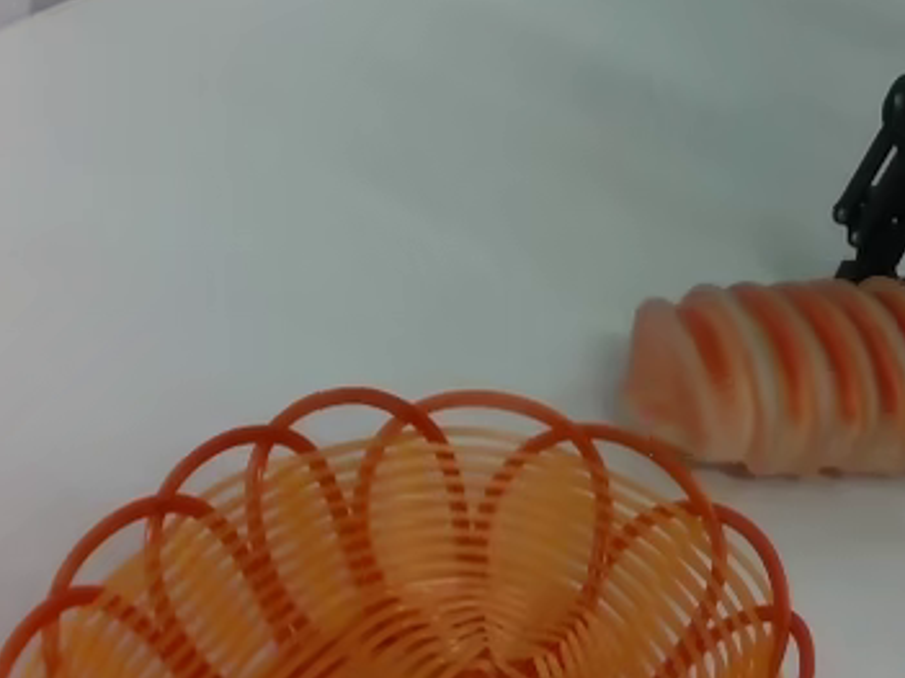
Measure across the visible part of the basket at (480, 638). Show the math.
Real size ~ 14.8 cm
Opposite edges: (19, 629), (803, 629)
Apparent size = 803 - 19 = 784 px
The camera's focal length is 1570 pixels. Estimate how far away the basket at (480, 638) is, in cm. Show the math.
Depth = focal length * real size / apparent size = 1570 * 14.8 / 784 = 29.6 cm
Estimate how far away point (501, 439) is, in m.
0.339
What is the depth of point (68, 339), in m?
0.402
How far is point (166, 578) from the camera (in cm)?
29.3
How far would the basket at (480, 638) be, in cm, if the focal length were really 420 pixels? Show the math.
Depth = focal length * real size / apparent size = 420 * 14.8 / 784 = 7.9 cm
